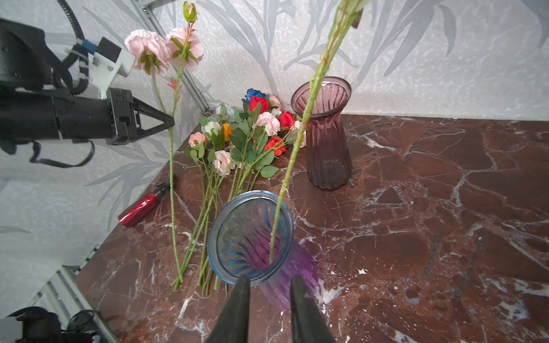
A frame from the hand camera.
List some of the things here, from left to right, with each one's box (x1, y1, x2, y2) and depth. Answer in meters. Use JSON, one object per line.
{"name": "red spray bottle", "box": [118, 181, 170, 227], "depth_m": 0.595}
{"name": "white artificial rose", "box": [202, 121, 221, 135], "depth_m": 0.638}
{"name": "red artificial rose", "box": [249, 96, 269, 113], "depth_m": 0.540}
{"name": "red artificial rose", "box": [264, 136, 287, 156], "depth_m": 0.550}
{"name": "red artificial rose", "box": [279, 112, 295, 131], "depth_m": 0.564}
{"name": "dark purple glass vase", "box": [291, 77, 352, 190], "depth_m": 0.394}

